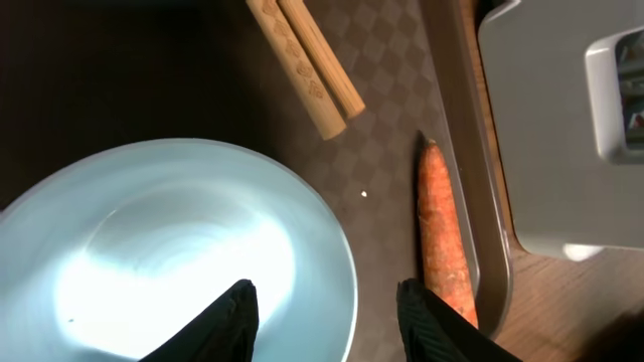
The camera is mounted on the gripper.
[request] Suppose someone pokes the pale blue bowl seen at (173, 216) so it slides left in the picture; does it go away from the centre or toward the centre of the frame?
[reply] away from the centre
[request] Is the pixel column number of the carrot lower than that of the image's centre column?
[reply] no
[request] Cutting the print down the middle and keeping only the right piece, would you still have most of the carrot?
[reply] yes
